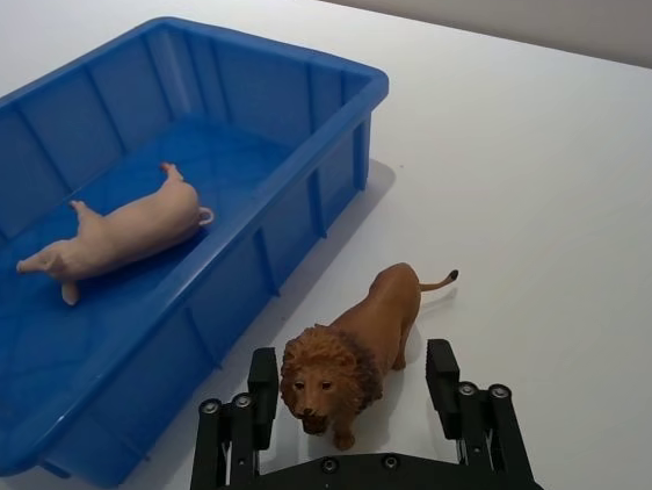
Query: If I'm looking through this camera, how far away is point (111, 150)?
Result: Approx. 12.1in
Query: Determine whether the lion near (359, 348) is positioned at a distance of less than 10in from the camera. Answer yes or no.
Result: Yes
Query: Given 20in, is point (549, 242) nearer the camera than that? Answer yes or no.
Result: Yes
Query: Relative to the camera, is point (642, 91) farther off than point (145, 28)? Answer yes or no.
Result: Yes
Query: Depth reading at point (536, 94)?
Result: Approx. 14.1in
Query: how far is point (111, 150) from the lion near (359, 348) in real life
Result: Approx. 9.4in
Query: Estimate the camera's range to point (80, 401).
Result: Approx. 5.3in
